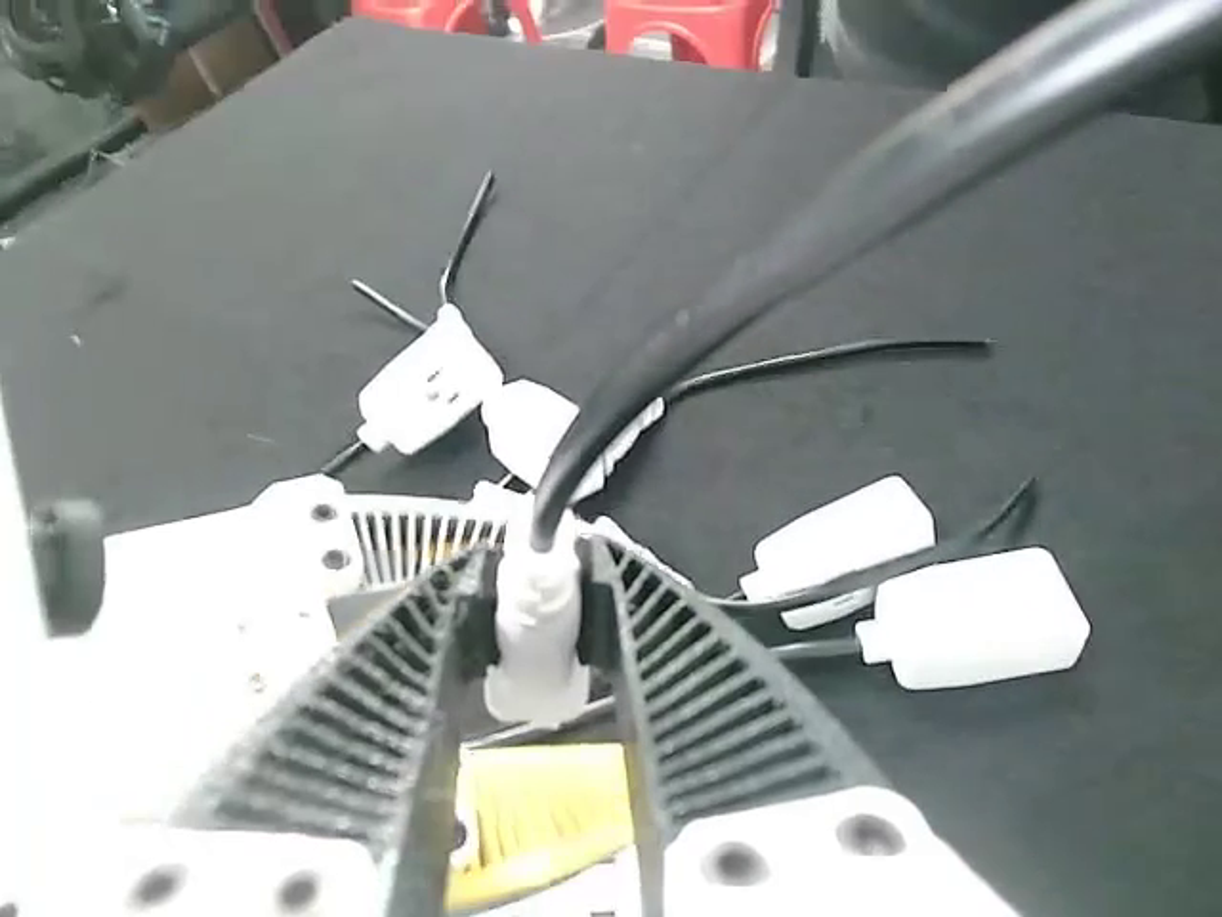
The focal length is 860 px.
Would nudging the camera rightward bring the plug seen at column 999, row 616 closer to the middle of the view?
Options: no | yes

yes

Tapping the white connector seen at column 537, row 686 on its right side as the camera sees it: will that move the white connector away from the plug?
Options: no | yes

yes

